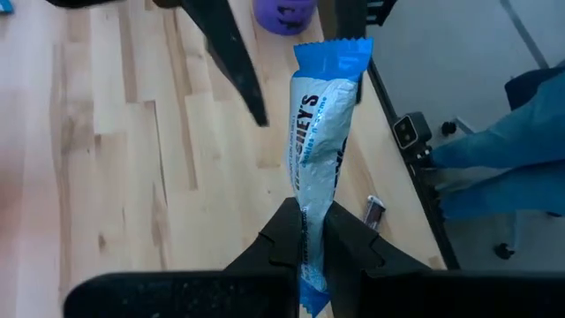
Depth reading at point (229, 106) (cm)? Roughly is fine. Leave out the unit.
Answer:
45
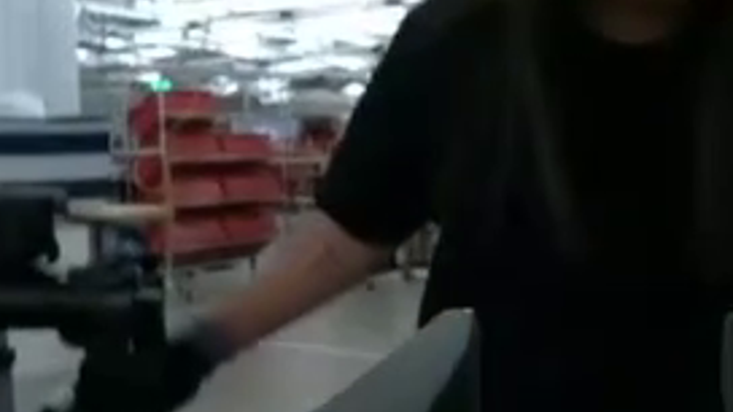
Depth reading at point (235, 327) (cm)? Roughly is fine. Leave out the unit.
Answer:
88
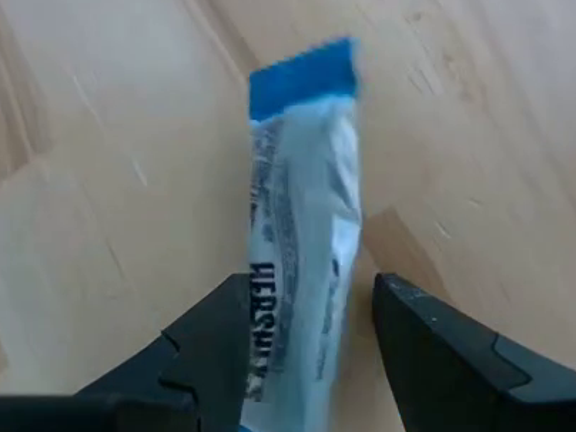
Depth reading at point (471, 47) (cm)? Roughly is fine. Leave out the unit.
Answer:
12
